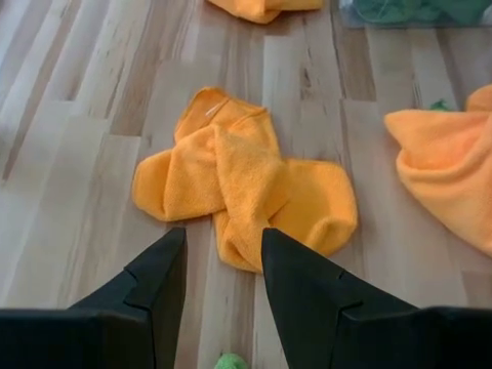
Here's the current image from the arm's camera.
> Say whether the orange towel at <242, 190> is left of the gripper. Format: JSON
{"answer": false}
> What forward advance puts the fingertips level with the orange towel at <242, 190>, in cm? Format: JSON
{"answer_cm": 16.9}
